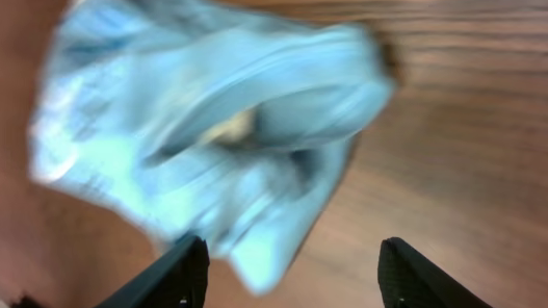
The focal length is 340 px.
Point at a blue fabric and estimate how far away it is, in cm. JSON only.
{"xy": [168, 59], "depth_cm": 18.5}
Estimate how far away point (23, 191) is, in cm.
42.2
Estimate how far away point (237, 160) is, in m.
0.18
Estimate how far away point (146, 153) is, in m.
0.19
